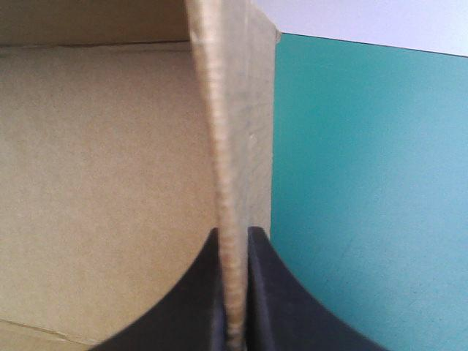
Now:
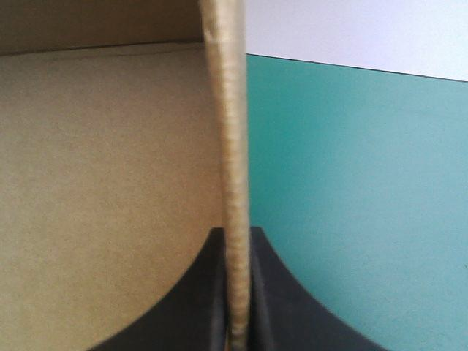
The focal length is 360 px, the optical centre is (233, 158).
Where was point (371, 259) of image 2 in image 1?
[434, 230]
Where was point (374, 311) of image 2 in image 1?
[434, 276]
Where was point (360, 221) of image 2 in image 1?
[426, 195]
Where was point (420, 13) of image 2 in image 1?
out of view
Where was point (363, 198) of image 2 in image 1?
[429, 174]
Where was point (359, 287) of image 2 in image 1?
[421, 253]
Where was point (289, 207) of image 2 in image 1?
[356, 179]
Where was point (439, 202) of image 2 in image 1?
out of view
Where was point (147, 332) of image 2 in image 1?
on the gripper
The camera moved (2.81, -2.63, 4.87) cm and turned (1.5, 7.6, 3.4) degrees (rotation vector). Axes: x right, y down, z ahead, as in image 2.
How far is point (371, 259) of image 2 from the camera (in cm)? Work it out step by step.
In image 1: (434, 230)
Lens distortion: small
Corrected for the turn = (434, 230) rotated by (-1.5, -7.6, -3.4) degrees = (380, 225)
Parallax in y = 225 − 259 = -34 px
Pixels from centre = 225 − 158 = 67 px
Depth = (focal length × move down − pixels from centre × move ahead) / parallax = (360 × (-2.63) − 67 × 4.87) / (-34) = (-946.8 − 326.29) / (-34) = -1273.09 / (-34) = 37.4 cm
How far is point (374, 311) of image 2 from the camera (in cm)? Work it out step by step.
In image 1: (434, 276)
Lens distortion: small
Corrected for the turn = (434, 276) rotated by (-1.5, -7.6, -3.4) degrees = (383, 269)
Parallax in y = 269 − 311 = -42 px
Pixels from centre = 269 − 158 = 111 px
Depth = (focal length × move down − pixels from centre × move ahead) / parallax = (360 × (-2.63) − 111 × 4.87) / (-42) = (-946.8 − 540.57) / (-42) = -1487.37 / (-42) = 35.4 cm
